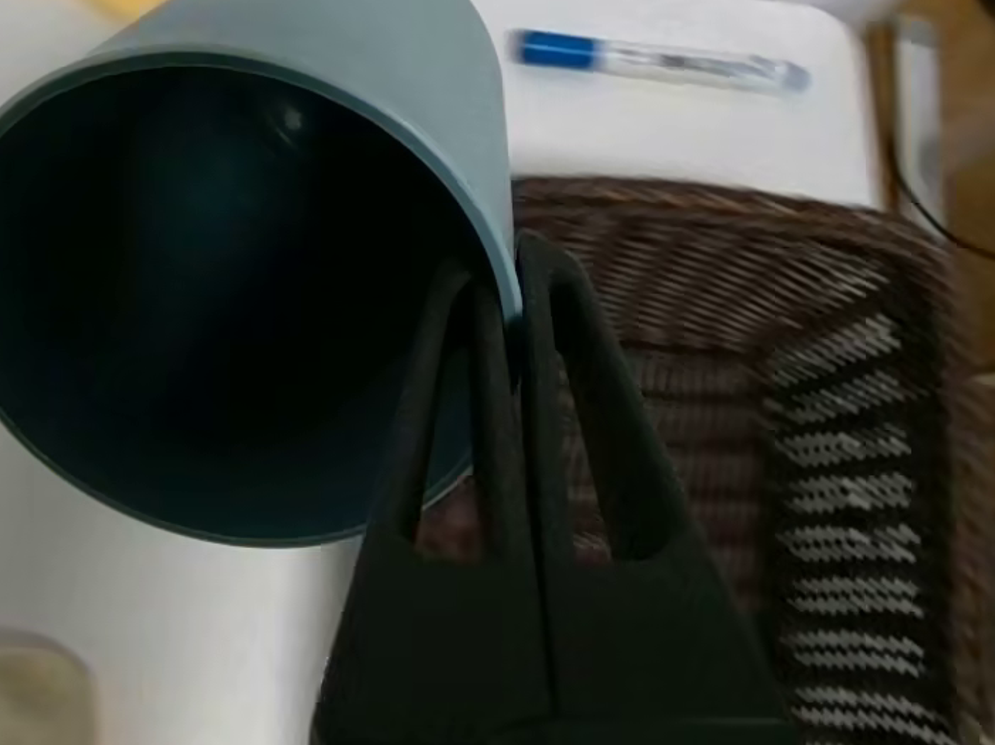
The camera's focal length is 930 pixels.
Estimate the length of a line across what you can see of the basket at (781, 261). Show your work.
Real size: about 22.6 cm
Opposite edges: (705, 185), (994, 726)
Size in pixels = sqrt((994 - 705)^2 + (726 - 185)^2) = 613 px
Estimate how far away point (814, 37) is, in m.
0.52
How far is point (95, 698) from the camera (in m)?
0.36
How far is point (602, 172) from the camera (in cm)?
47.0
